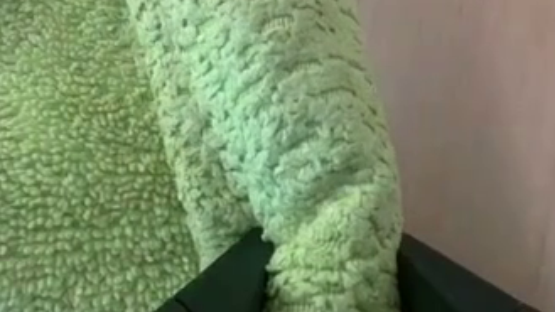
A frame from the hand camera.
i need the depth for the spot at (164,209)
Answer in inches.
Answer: 4.1 in
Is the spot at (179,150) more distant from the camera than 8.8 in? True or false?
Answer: false
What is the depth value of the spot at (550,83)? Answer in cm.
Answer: 10.4 cm
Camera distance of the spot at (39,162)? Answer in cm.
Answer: 10.7 cm
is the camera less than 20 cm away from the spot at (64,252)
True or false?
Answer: true
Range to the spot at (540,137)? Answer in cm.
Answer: 10.3 cm
